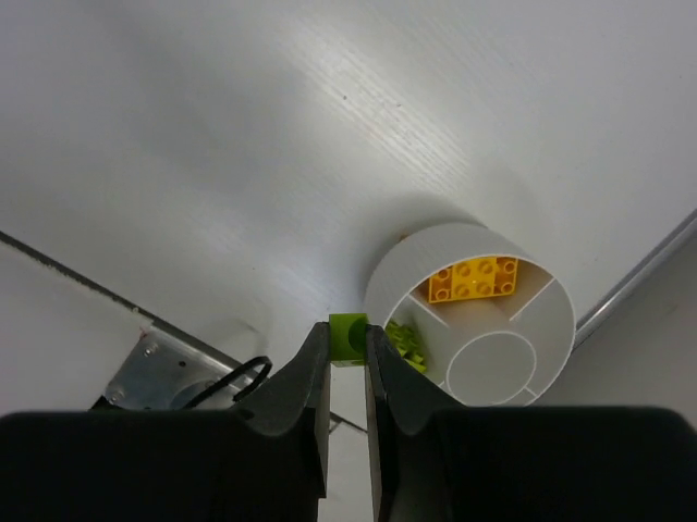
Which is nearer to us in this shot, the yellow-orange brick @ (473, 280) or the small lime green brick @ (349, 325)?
the small lime green brick
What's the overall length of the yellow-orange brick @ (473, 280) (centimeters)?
6.6 centimeters
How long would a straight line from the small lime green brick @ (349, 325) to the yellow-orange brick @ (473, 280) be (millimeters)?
181 millimeters
